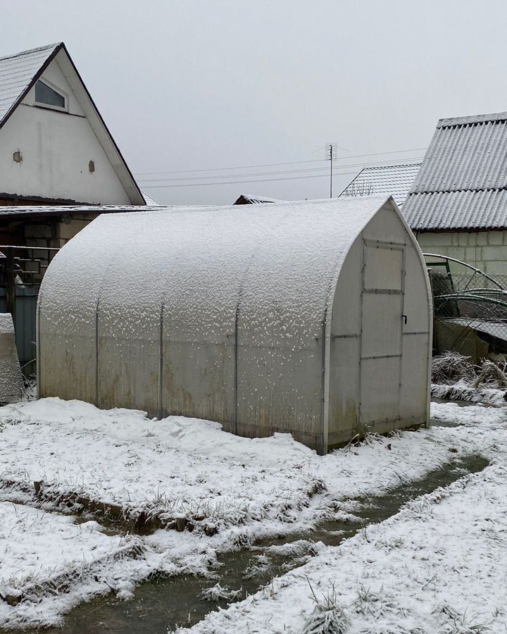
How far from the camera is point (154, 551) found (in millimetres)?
5531

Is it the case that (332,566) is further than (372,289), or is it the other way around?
(372,289)

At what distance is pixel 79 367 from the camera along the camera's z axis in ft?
34.8

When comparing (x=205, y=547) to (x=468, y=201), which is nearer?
(x=205, y=547)

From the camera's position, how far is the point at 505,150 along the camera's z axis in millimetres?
18641

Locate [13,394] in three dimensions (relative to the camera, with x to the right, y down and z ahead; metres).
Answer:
(-3.60, 1.17, 11.21)

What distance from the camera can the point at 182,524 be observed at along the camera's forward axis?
19.4ft

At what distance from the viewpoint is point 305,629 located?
429 cm

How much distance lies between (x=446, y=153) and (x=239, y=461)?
13.9 m

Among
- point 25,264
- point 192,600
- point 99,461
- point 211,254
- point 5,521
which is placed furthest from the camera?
point 25,264

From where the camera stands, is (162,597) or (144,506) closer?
(162,597)

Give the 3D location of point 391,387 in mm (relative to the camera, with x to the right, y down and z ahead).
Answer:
(1746, 893, 9445)

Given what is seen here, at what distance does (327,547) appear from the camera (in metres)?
5.65

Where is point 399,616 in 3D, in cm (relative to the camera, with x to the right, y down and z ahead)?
(88, 179, 449)

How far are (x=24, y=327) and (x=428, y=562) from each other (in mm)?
9336

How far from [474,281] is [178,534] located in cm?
1176

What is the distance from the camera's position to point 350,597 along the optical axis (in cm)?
470

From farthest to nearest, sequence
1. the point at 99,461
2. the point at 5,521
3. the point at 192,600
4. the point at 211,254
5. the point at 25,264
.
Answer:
the point at 25,264 > the point at 211,254 > the point at 99,461 > the point at 5,521 > the point at 192,600

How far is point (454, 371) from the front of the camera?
1395 centimetres

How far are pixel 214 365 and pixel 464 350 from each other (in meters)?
6.99

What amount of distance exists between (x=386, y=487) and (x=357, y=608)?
9.55ft

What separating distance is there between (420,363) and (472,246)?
763cm

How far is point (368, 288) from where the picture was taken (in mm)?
8961
